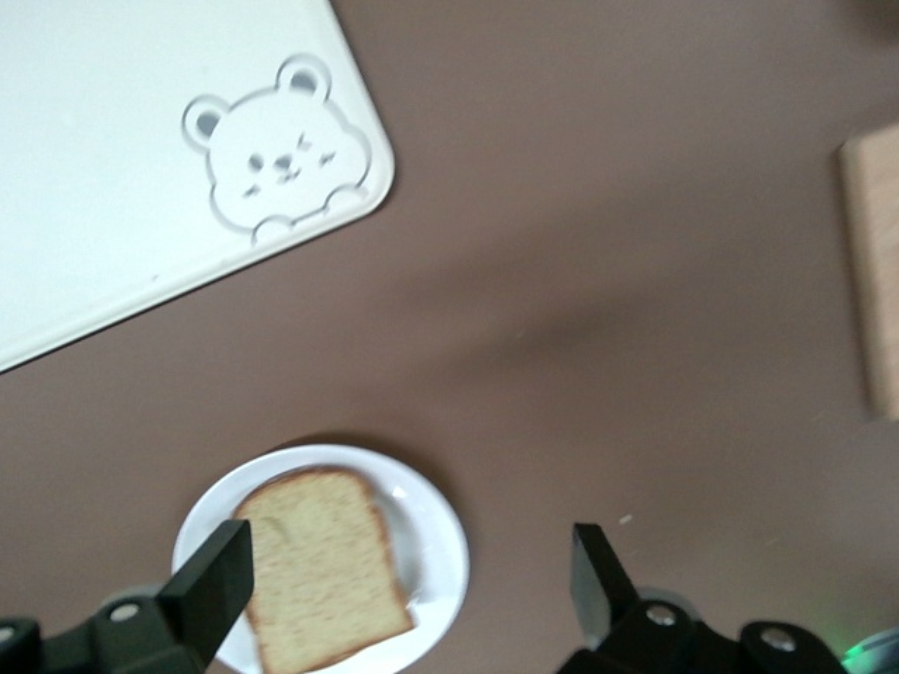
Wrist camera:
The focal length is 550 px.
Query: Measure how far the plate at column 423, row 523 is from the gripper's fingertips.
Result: about 27.8 centimetres
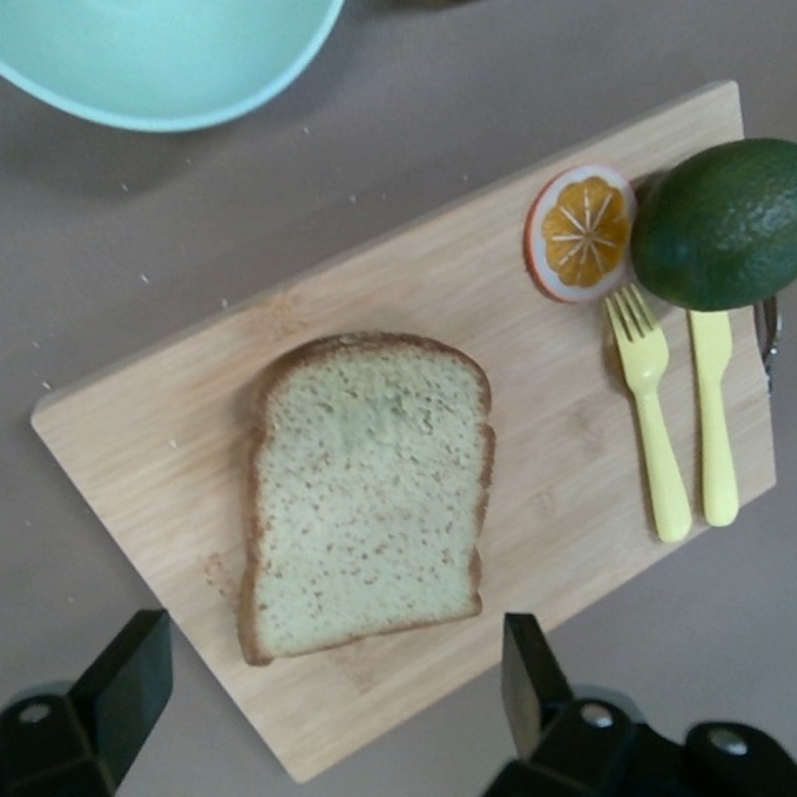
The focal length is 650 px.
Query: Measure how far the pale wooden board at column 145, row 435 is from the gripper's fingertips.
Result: about 12.3 centimetres
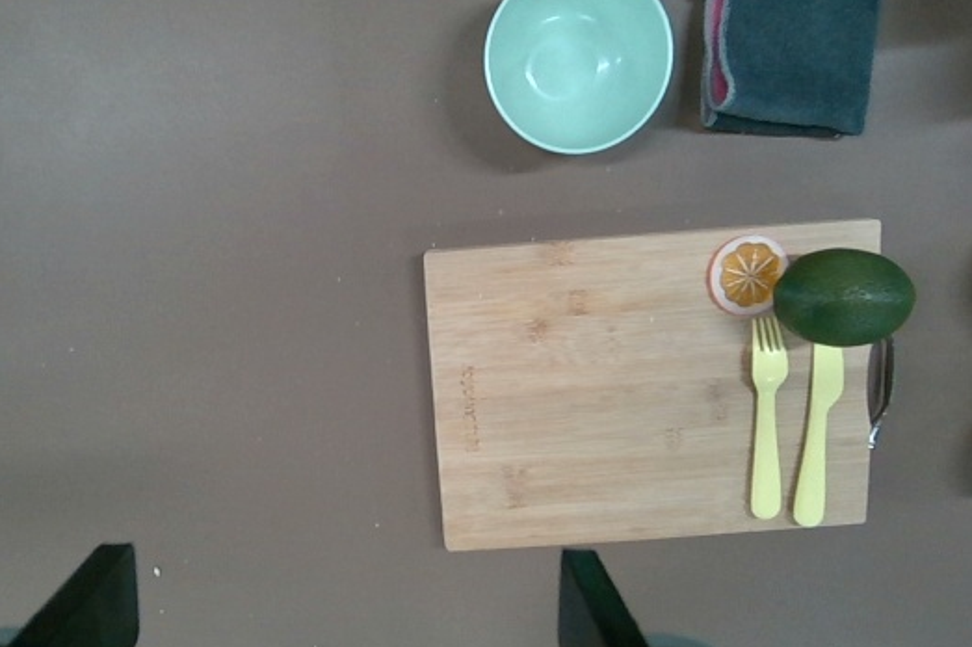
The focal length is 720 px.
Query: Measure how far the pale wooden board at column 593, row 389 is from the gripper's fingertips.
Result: about 40.1 centimetres
